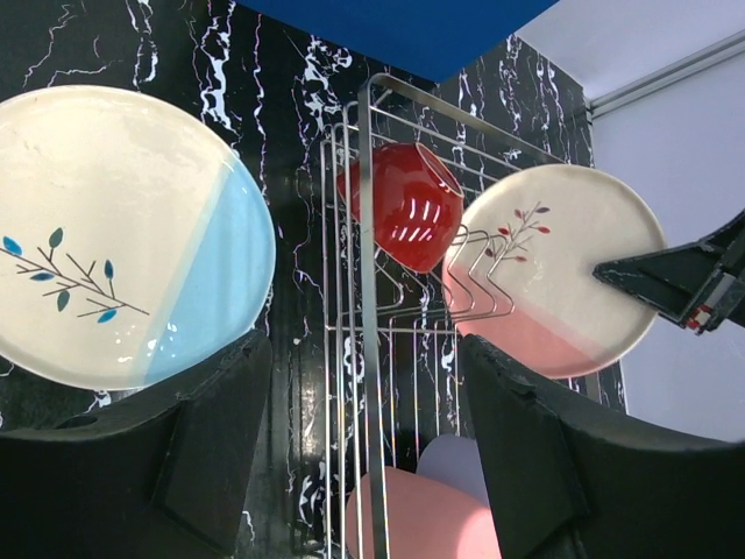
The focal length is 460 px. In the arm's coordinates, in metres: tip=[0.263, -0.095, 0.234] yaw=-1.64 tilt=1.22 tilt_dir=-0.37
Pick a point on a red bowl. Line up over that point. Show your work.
Red bowl: at (417, 195)
Going straight down, the gripper lands at: (173, 369)
Gap right in the picture ≈ 0.129 m
Gap up in the picture ≈ 0.130 m
Picture right, in the arm's axes = (cos(yaw), sin(yaw)) = (cos(-1.64), sin(-1.64)) = (-0.069, -0.998)
Picture up, in the arm's axes = (-sin(yaw), cos(yaw)) = (0.998, -0.069)
Move = gap right × picture right + gap up × picture up = 0.129 × (-0.069, -0.998) + 0.130 × (0.998, -0.069) = (0.121, -0.138) m
Target = tip + move = (0.263, -0.095) + (0.121, -0.138) = (0.384, -0.233) m
Length of the move = √(0.121² + (-0.138)²) = 0.184 m
Lined up to begin with (within 0.02 m)? 0.184 ≥ 0.02, so no
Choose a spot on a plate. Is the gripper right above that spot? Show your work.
Plate: at (137, 230)
Going straight down, the gripper lands at: (173, 369)
Gap right in the picture ≈ -0.036 m
Gap up in the picture ≈ 0.094 m
Picture right, in the arm's axes = (cos(yaw), sin(yaw)) = (cos(-1.64), sin(-1.64)) = (-0.069, -0.998)
Picture up, in the arm's axes = (-sin(yaw), cos(yaw)) = (0.998, -0.069)
Move = gap right × picture right + gap up × picture up = -0.036 × (-0.069, -0.998) + 0.094 × (0.998, -0.069) = (0.096, 0.029) m
Target = tip + move = (0.263, -0.095) + (0.096, 0.029) = (0.359, -0.066) m
Length of the move = √(0.096² + 0.029²) = 0.100 m
Lined up (within 0.02 m)? 0.100 ≥ 0.02, so no
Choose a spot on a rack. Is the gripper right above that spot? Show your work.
Rack: at (389, 332)
Going straight down, the gripper lands at: (173, 369)
Gap right in the picture ≈ 0.203 m
Gap up in the picture ≈ 0.046 m
Picture right, in the arm's axes = (cos(yaw), sin(yaw)) = (cos(-1.64), sin(-1.64)) = (-0.069, -0.998)
Picture up, in the arm's axes = (-sin(yaw), cos(yaw)) = (0.998, -0.069)
Move = gap right × picture right + gap up × picture up = 0.203 × (-0.069, -0.998) + 0.046 × (0.998, -0.069) = (0.032, -0.206) m
Target = tip + move = (0.263, -0.095) + (0.032, -0.206) = (0.295, -0.301) m
Length of the move = √(0.032² + (-0.206)²) = 0.208 m
Lined up (within 0.02 m)? 0.208 ≥ 0.02, so no
